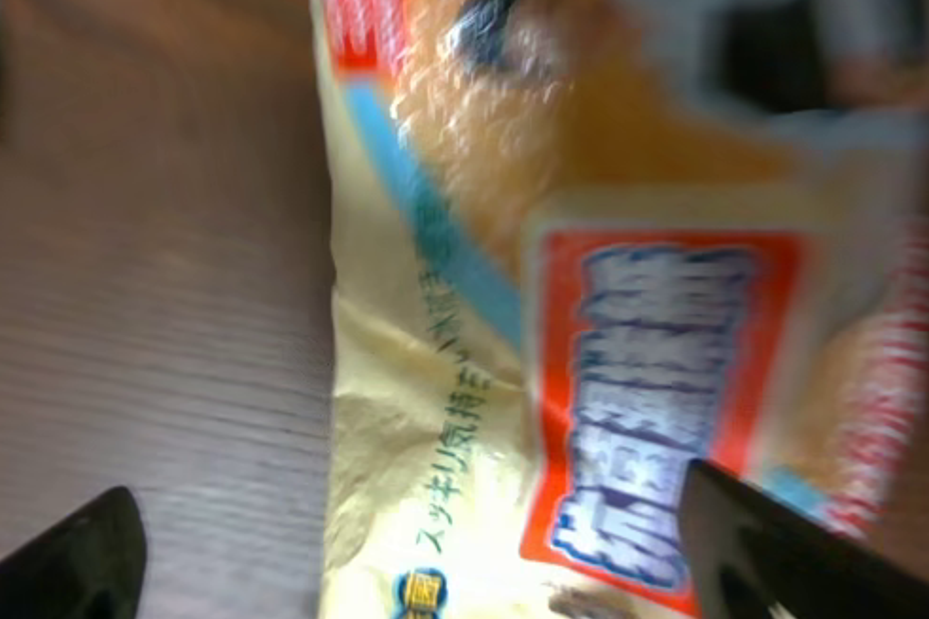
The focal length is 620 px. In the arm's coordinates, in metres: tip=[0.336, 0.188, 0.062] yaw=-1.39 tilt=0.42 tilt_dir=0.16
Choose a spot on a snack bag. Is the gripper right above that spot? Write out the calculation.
Snack bag: at (632, 137)
Going straight down, the gripper lands at: (392, 462)
Offset right in the picture ≈ 0.041 m
Offset up in the picture ≈ 0.064 m
Picture right, in the arm's axes = (cos(yaw), sin(yaw)) = (cos(-1.39), sin(-1.39)) = (0.180, -0.984)
Picture up, in the arm's axes = (-sin(yaw), cos(yaw)) = (0.984, 0.180)
Move = offset right * picture right + offset up * picture up = 0.041 * (0.180, -0.984) + 0.064 * (0.984, 0.180) = (0.070, -0.029) m
New position = tip + move = (0.336, 0.188) + (0.070, -0.029) = (0.406, 0.159) m
Distance to move = sqrt(0.070^2 + (-0.029)^2) = 0.076 m
Lined up (within 0.02 m)? 0.076 >= 0.02, so no
